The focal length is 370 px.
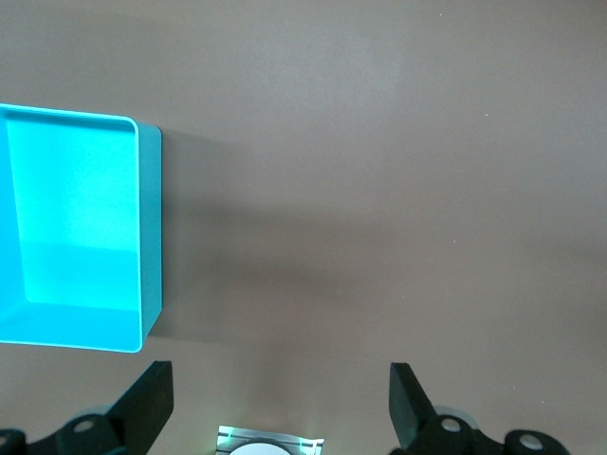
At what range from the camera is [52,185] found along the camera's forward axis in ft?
1.811

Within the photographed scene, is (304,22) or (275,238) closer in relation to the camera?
(304,22)

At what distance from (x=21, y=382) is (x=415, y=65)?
32.98 inches

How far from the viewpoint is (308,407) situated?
0.662 meters

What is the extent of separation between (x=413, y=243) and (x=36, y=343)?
1.859ft

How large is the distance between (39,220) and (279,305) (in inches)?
15.65

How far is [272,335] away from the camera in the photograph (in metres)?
0.624

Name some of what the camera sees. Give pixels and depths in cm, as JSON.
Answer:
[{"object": "bin", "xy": [151, 238], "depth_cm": 52.3}]

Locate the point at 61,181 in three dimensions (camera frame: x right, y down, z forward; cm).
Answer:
(-37.1, -7.6, 55.1)

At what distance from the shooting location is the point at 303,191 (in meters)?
0.561

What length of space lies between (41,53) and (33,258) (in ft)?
1.004

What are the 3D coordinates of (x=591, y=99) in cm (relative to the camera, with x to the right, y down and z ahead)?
(41.2, -19.2, 52.7)

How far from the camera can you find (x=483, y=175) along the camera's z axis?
556mm

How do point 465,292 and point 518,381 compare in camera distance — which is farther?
point 518,381

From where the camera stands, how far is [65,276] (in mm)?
588

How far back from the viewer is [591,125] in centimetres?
53.7

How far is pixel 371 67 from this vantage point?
515mm

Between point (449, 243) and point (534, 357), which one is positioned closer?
point (449, 243)
